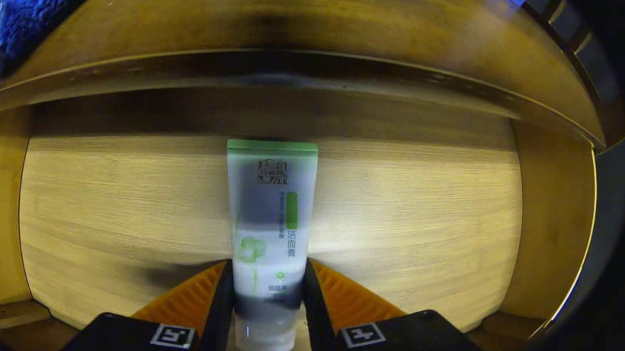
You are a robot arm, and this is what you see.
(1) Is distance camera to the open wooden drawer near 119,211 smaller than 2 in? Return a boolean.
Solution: False
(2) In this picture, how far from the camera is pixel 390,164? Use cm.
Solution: 13.7 cm or so.
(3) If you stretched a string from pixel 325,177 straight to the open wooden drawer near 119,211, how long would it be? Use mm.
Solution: About 124 mm, straight-line.
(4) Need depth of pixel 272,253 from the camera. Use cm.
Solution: Approximately 10.9 cm.
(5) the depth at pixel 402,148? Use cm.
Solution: Around 13.7 cm.
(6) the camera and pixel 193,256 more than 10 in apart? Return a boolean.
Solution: False
